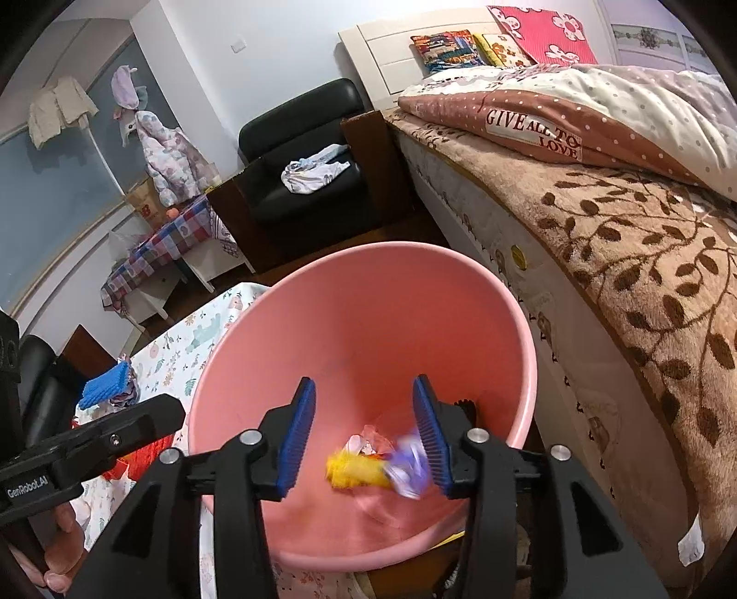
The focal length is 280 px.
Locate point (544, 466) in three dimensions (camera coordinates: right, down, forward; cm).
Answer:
(5.2, 4.5, 6.2)

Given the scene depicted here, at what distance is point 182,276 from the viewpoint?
193.8 cm

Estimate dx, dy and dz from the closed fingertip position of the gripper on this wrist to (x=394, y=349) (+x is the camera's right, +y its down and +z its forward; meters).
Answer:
(0.026, -0.002, 0.137)

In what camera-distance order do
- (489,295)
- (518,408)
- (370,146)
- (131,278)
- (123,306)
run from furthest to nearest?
(123,306)
(131,278)
(370,146)
(489,295)
(518,408)

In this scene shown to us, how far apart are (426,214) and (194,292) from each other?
1.628 meters

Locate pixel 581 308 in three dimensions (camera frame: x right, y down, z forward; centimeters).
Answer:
(20.4, -0.4, 21.3)

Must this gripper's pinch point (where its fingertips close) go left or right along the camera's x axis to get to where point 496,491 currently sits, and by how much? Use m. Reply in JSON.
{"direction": "right", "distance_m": 0.030}

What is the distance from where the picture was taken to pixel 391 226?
127.5 centimetres

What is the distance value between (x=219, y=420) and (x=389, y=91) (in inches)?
70.46

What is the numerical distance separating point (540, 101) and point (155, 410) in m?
0.476

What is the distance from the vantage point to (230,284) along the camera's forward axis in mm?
1543

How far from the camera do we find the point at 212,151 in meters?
1.477

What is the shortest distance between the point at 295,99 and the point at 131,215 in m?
1.817

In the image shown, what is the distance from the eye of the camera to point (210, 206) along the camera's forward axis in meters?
1.201

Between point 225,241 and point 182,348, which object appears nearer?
point 182,348

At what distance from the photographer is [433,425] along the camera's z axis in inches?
3.45

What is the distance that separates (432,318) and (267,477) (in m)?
0.185

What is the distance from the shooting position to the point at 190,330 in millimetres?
320

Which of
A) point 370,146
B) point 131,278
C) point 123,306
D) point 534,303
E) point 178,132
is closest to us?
point 534,303

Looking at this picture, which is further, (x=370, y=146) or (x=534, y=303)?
(x=370, y=146)

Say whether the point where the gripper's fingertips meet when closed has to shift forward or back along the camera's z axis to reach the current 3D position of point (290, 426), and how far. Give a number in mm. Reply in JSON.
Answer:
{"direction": "back", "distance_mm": 43}

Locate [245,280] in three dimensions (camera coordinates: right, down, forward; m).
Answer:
(-0.677, -0.179, 1.489)

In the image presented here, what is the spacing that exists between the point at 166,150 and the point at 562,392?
2066 mm

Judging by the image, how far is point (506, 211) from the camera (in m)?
0.313

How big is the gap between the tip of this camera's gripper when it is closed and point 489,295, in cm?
8.9

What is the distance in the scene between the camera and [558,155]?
249 millimetres

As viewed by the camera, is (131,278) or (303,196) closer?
(303,196)
